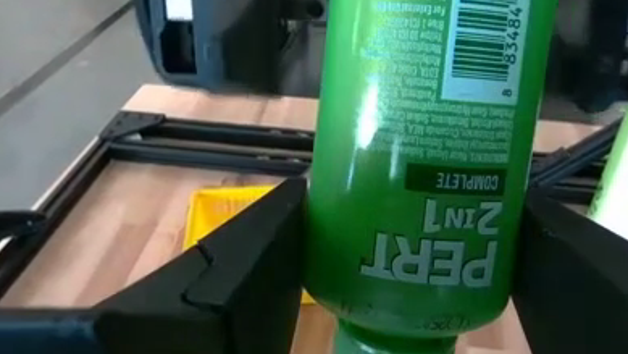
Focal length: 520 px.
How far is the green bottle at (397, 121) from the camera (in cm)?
8.7
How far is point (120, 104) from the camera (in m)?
2.329
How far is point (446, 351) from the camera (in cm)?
9.3
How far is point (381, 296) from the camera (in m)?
0.087
